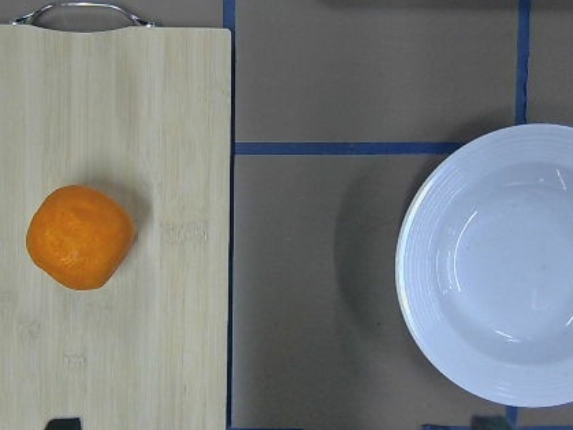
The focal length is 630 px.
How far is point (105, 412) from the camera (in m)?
0.517
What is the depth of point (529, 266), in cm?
52.7
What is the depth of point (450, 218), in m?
0.503
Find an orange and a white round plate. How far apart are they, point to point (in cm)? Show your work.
Orange: pixel (82, 233), depth ≈ 44.1 cm
White round plate: pixel (525, 249), depth ≈ 52.6 cm
Gap across the image ≈ 34.9 cm
Depth gap = 52.6 - 44.1 = 8.5 cm
Distance = √(gap across the image² + depth gap²) = √(34.9² + 8.5²) = 35.9 cm
